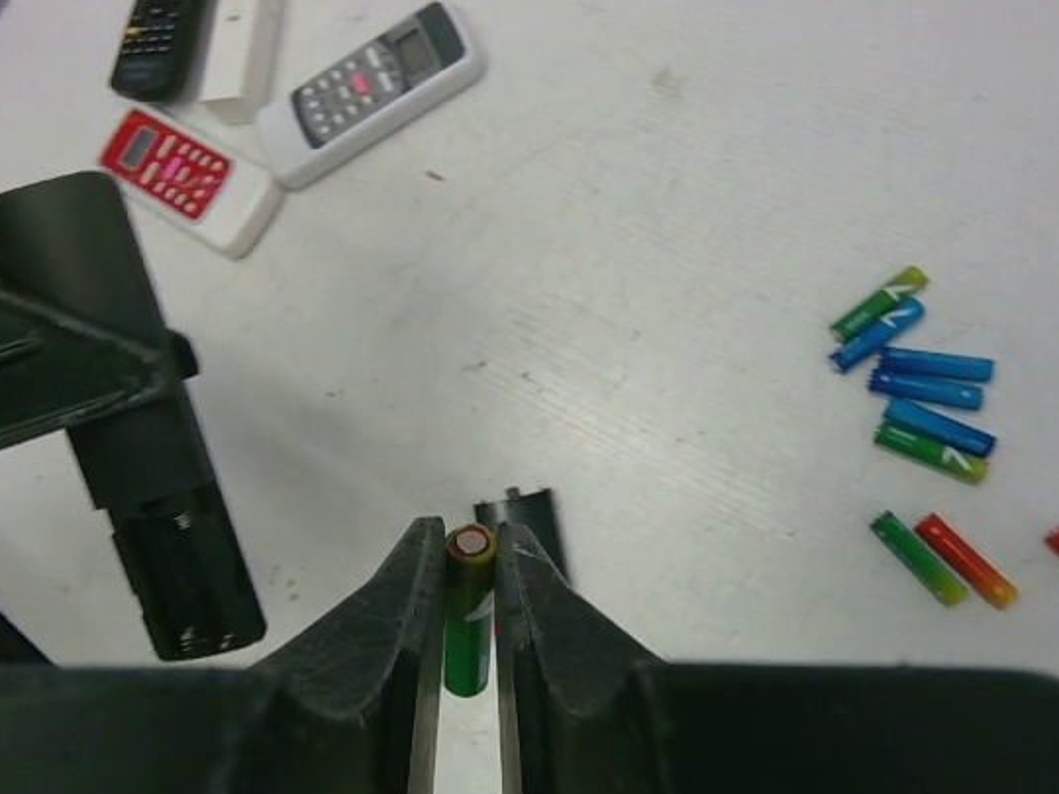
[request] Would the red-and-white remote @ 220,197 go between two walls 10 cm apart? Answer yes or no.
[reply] yes
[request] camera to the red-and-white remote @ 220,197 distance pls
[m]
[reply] It's roughly 0.444 m from the lens.
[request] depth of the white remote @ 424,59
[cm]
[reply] Close to 42.0 cm.
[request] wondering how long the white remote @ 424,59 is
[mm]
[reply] Somewhere around 131 mm.
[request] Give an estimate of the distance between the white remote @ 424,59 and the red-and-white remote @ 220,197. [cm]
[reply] Around 13.9 cm.
